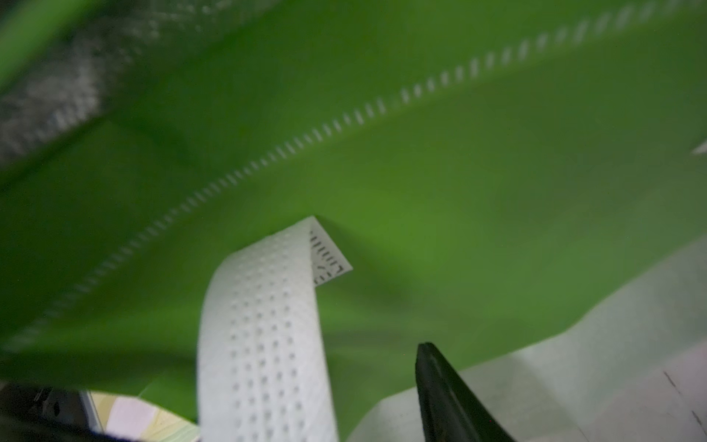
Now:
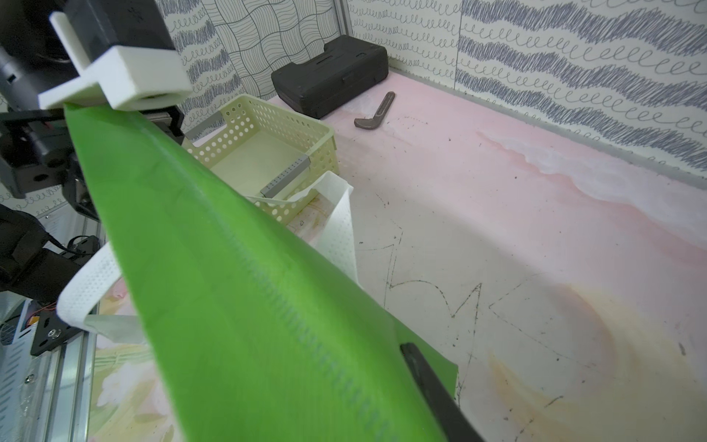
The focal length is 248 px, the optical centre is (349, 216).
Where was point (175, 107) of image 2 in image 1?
moved
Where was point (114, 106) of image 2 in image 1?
moved
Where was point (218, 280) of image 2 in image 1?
moved
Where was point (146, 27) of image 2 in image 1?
moved
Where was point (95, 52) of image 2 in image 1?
moved
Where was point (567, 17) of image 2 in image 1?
out of view
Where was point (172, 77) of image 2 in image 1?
moved
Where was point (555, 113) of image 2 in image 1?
out of view
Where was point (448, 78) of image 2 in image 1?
out of view
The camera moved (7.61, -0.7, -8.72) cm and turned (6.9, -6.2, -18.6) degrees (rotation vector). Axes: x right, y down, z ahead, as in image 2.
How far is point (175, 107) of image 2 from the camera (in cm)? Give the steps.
Same point in image 1: it moved, so can't triangulate
Depth by eye ≈ 19.1 cm
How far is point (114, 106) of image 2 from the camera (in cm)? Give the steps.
Same point in image 1: it moved, so can't triangulate
Depth by eye ≈ 12.4 cm
